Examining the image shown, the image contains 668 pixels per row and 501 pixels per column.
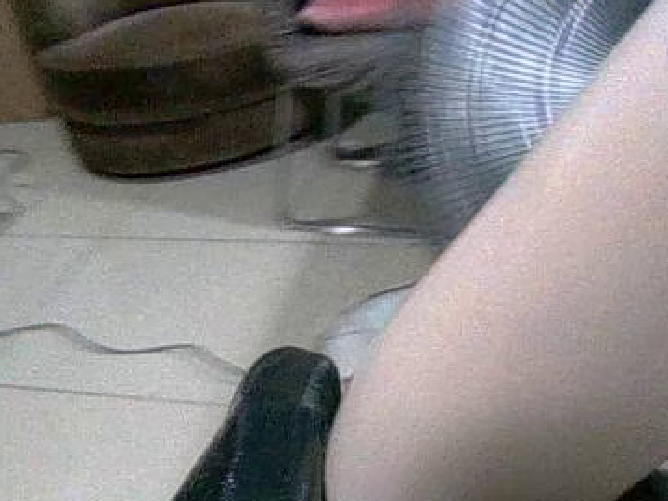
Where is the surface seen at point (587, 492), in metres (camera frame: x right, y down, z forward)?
(0.020, 0.019, 0.056)

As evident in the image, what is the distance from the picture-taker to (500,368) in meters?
0.056

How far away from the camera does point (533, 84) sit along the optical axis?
0.617 meters

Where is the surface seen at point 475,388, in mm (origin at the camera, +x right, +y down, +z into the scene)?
(11, 11, 57)

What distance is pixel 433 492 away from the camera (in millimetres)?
59

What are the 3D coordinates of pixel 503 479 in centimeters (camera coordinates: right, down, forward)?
(1.3, 1.8, 5.8)

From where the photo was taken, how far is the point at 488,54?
2.061ft

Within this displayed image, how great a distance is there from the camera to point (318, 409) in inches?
2.60

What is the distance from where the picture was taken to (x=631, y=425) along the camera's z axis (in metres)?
0.056

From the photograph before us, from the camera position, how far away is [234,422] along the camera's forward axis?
69 millimetres

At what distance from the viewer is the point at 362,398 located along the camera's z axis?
6.2 cm

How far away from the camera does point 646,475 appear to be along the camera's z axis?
0.196 feet
